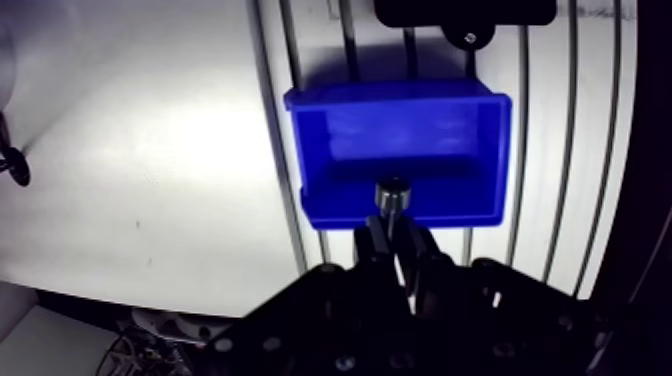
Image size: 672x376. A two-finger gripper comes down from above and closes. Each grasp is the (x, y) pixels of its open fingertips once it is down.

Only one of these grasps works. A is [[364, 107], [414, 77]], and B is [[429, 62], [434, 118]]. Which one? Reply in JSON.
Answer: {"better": "B", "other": "finger_hits_object"}

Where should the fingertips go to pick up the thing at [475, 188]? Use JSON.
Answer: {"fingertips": [[391, 75], [394, 109]]}

